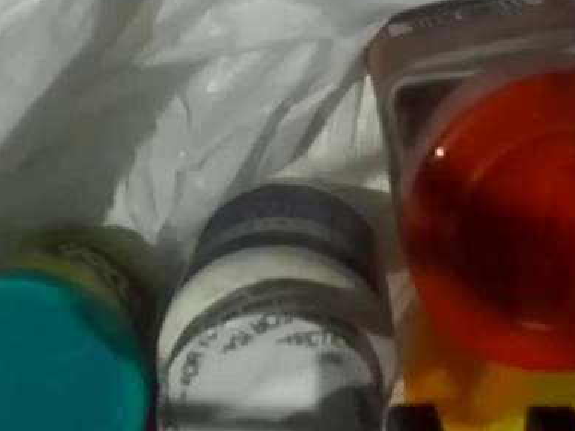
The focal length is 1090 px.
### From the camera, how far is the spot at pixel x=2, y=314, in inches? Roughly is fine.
About 9in.

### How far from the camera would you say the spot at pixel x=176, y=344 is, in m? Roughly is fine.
About 0.19m.

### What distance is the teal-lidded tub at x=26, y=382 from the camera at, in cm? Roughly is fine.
About 22cm.

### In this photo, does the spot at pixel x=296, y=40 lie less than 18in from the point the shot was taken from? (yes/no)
Yes.

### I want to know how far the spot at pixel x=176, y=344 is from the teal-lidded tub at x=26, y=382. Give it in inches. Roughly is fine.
About 2in.

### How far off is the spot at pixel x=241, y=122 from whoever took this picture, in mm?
About 241mm.

